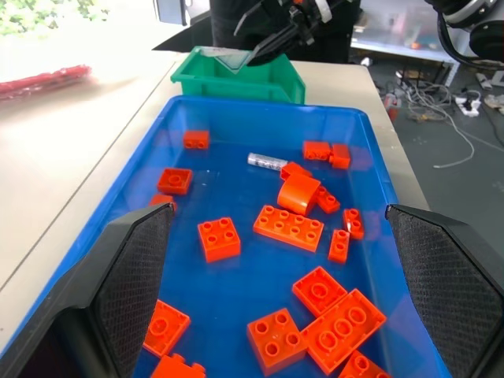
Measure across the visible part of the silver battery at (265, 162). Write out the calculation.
Physical size ≈ 4.0 cm
Opposite edges: (248, 158), (283, 166)
Size in the image = √((283 - 248)² + (166 - 158)²) = 36 px
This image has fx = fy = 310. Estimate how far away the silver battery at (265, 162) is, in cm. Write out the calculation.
Depth = focal length × physical size / size in the image = 310 × 4.0 / 36 = 34.4 cm
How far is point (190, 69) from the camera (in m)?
0.427
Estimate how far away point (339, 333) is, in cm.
20.6
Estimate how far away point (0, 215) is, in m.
0.306
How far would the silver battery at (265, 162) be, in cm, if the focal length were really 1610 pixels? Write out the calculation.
Depth = focal length × physical size / size in the image = 1610 × 4.0 / 36 = 178.9 cm
